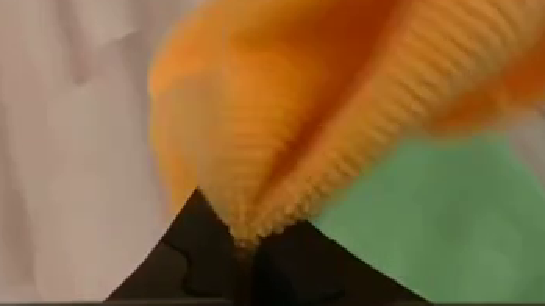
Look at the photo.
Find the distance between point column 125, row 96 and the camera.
0.387 m.
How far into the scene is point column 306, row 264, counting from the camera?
0.071 m.
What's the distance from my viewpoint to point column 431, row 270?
0.307 m.
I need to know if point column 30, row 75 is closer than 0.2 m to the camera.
Nope.
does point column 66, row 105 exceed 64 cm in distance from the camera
Nope.
